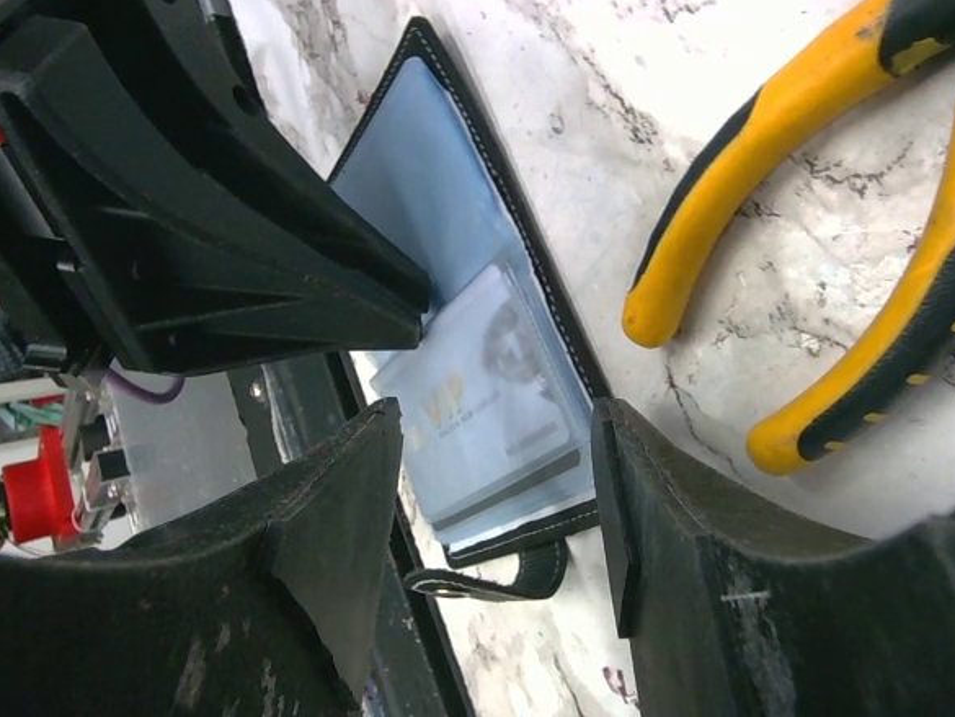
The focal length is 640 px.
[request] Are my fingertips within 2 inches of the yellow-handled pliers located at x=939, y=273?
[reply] No.
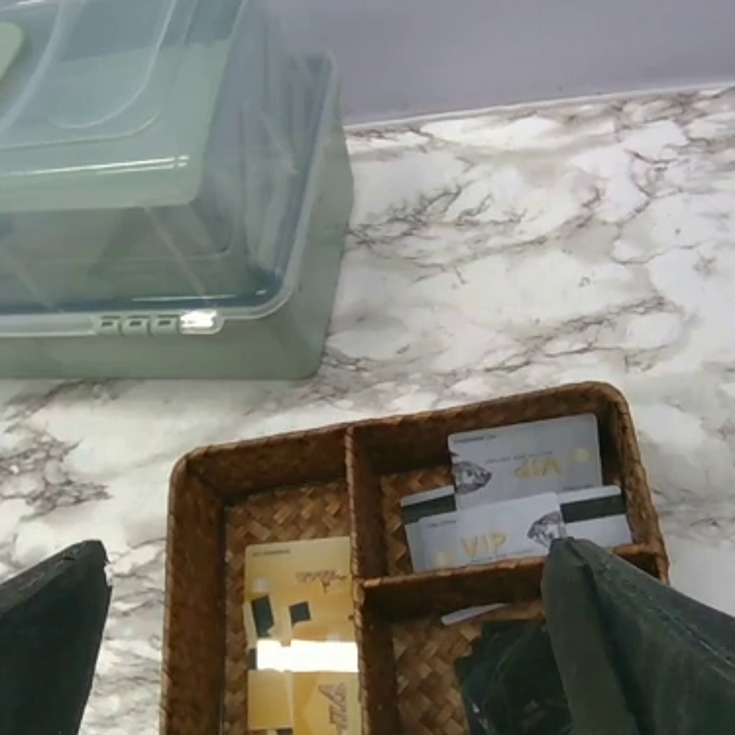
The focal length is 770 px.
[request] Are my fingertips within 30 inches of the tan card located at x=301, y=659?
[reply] Yes.
